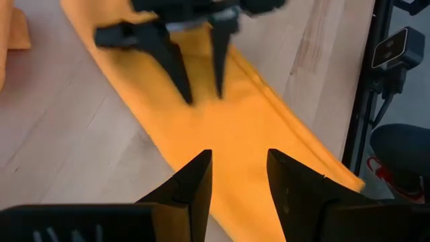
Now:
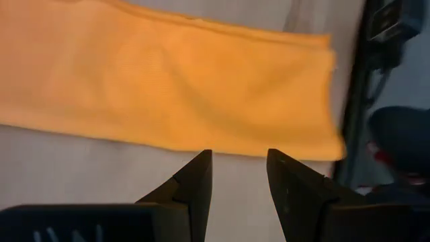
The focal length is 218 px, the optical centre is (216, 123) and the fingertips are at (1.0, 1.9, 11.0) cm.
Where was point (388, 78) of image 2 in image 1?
[389, 103]
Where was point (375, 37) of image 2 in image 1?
[380, 66]
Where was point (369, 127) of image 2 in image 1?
[370, 143]
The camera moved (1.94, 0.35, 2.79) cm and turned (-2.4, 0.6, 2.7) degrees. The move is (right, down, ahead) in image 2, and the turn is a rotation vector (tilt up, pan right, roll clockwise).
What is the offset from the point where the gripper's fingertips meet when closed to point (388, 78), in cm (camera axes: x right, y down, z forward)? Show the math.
In image 1: (389, 103)
Lens distortion: small
Without the rotation = (389, 103) rotated by (2.4, -0.6, -2.7) degrees = (385, 86)
Parallax in y = 86 - 78 = 8 px, too small to triangulate
Estimated depth: about 25.6 cm
Right of the camera: about 20.4 cm
Down from the camera: about -5.3 cm
Offset = (right, down, depth) - fingertips = (20.4, -5.3, 25.6) - (1.0, 1.9, 11.0) = (19.4, -7.2, 14.6) cm
Is that point where the fingertips would close? no
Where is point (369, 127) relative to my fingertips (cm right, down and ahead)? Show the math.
In image 1: (370, 143)
Lens distortion: small
Without the rotation = (370, 143) rotated by (2.4, -0.6, -2.7) degrees = (367, 127)
Parallax in x = 367 - 369 = -2 px, too small to triangulate
Estimated depth: about 24.5 cm
Right of the camera: about 17.4 cm
Down from the camera: about 0.4 cm
Offset = (right, down, depth) - fingertips = (17.4, 0.4, 24.5) - (1.0, 1.9, 11.0) = (16.4, -1.5, 13.5) cm
Is that point where the fingertips would close? no
